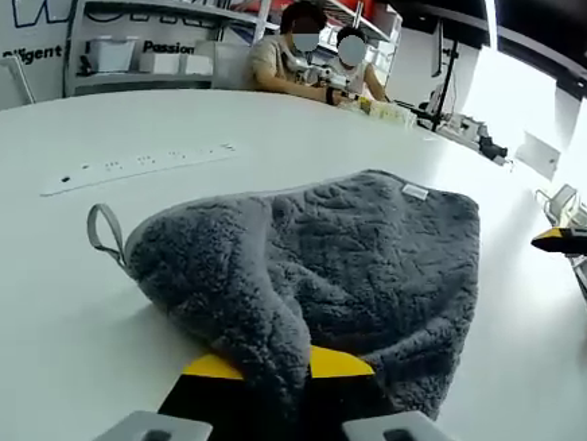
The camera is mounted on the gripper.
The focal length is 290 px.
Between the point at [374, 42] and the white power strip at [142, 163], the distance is 525 cm.
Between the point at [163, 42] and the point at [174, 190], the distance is 266 cm.
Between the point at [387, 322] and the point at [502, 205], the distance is 64 cm.
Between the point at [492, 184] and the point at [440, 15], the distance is 552 cm.
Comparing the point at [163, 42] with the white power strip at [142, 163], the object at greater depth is the point at [163, 42].
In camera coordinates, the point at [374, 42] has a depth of 421 cm.
